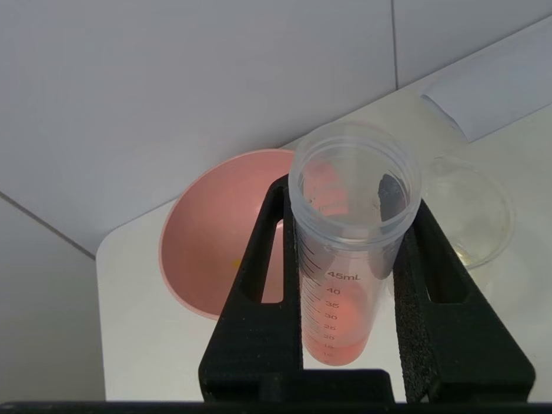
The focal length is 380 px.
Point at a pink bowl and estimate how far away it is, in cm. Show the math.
Pixel: (210, 221)
Opposite edges: (177, 299), (248, 153)
Size in pixels = sqrt((248 - 177)^2 + (299 - 153)^2) = 162 px
Real size: about 13.4 cm
Distance = focal length * real size / size in pixels = 380 * 13.4 / 162 = 31.4 cm
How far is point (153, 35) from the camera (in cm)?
29.6
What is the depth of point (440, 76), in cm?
44.2
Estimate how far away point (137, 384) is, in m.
0.315
